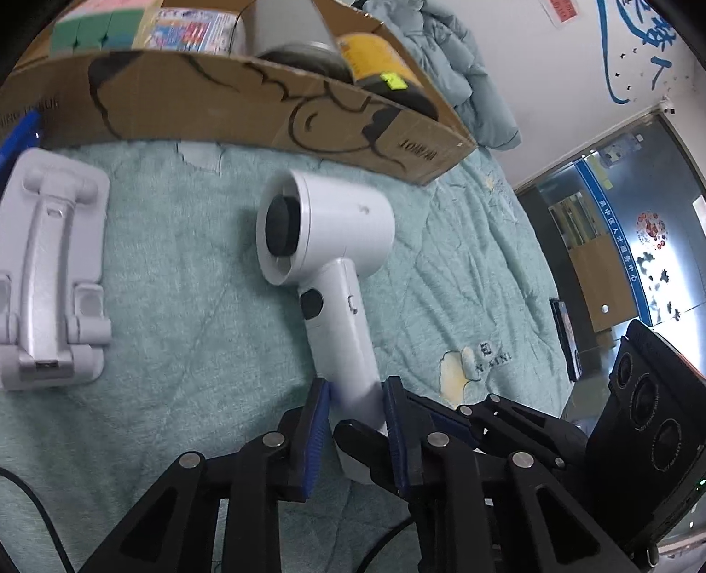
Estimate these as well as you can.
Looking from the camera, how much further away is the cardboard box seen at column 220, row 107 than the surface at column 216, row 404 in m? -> 0.026 m
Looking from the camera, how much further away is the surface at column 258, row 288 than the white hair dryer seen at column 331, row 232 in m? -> 0.024 m
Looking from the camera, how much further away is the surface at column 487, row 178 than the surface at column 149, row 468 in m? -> 0.418 m
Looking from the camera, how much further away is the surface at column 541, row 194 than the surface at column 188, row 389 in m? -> 2.038 m
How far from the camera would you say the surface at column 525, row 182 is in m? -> 2.202 m
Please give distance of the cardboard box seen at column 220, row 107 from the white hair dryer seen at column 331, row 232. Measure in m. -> 0.119 m
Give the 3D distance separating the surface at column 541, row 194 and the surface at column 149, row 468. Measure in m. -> 2.958 m
